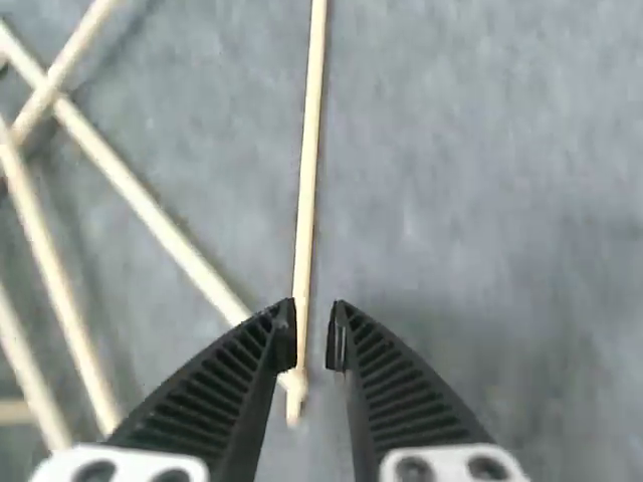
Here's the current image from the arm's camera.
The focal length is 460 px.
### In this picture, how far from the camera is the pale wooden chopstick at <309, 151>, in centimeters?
approx. 17.4cm

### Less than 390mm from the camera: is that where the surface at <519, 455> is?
yes

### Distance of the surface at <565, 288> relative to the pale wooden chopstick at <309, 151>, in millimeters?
approx. 109mm

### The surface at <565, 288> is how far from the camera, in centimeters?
approx. 17.1cm

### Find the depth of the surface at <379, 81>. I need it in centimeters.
approx. 18.1cm

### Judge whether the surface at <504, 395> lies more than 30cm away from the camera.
no

